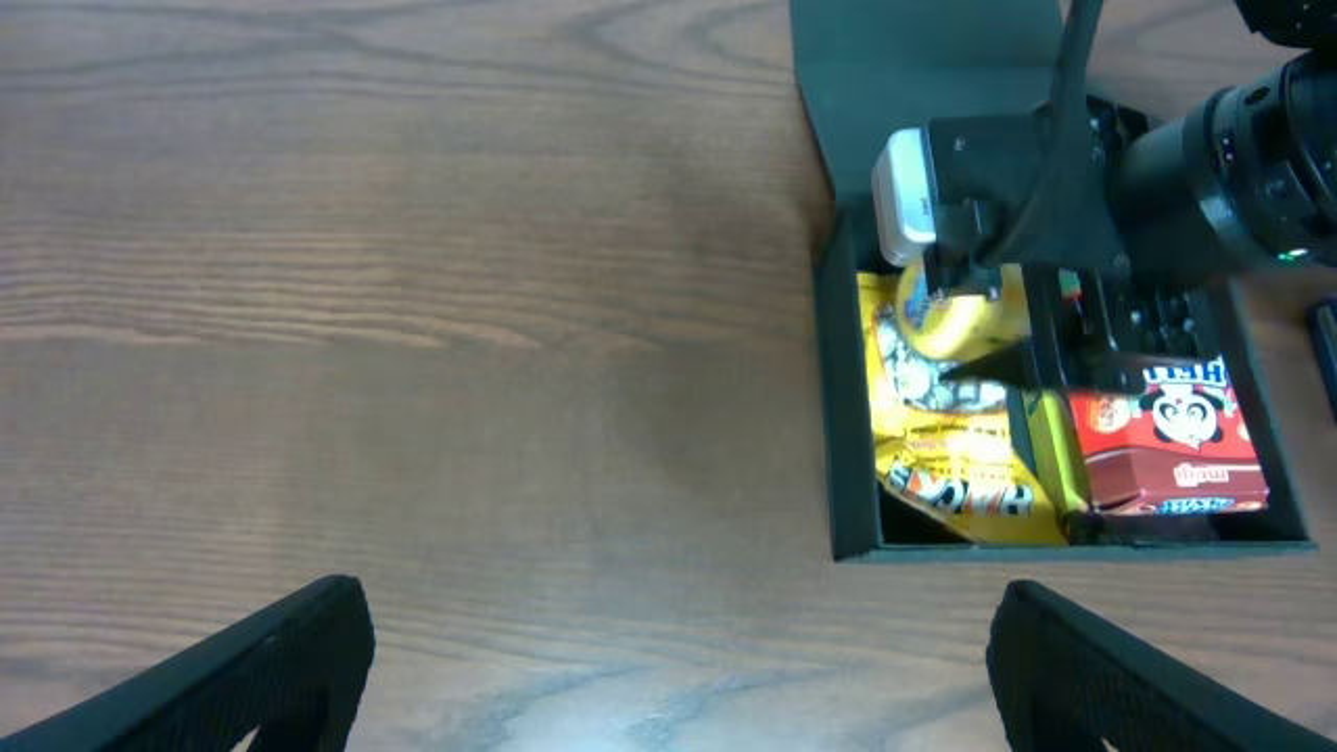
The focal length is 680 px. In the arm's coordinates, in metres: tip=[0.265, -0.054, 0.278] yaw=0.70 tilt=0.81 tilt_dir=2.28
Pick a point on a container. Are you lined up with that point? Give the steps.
Container: at (845, 429)
Spot straight below the gripper: (673, 623)
Error right in the picture ≈ 0.089 m
Error up in the picture ≈ 0.096 m
Picture right, in the arm's axes = (cos(yaw), sin(yaw)) = (cos(0.70), sin(0.70)) = (0.765, 0.644)
Picture up, in the arm's axes = (-sin(yaw), cos(yaw)) = (-0.644, 0.765)
Move = error right × picture right + error up × picture up = 0.089 × (0.765, 0.644) + 0.096 × (-0.644, 0.765) = (0.006, 0.131) m
Goal = tip + move = (0.265, -0.054) + (0.006, 0.131) = (0.271, 0.077) m
Length of the move = √(0.006² + 0.131²) = 0.131 m
Lined up (within 0.02 m)? 0.131 ≥ 0.02, so no
